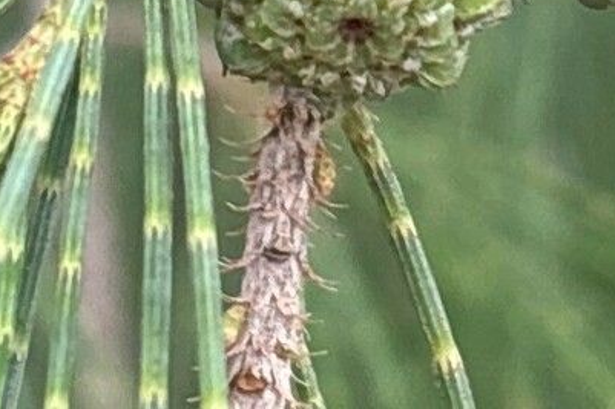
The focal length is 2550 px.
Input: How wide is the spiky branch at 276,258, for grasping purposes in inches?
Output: approx. 0.1 inches
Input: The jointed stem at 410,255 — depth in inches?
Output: approx. 4.0 inches
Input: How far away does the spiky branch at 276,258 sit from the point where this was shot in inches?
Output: approx. 4.0 inches
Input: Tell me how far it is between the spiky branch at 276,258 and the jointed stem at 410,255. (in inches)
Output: approx. 0.2 inches
